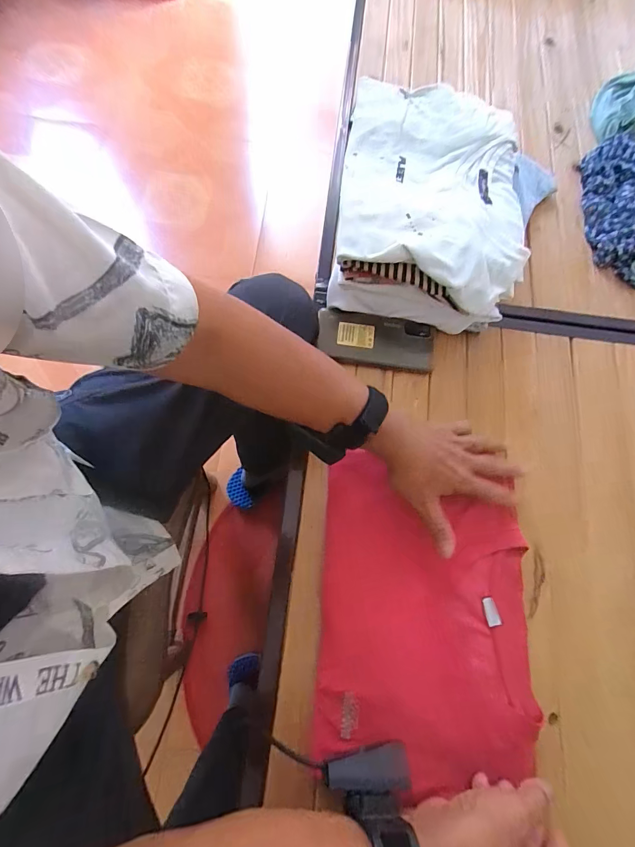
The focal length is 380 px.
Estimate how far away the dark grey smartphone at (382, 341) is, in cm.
51.2
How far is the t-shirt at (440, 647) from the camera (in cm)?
40.8
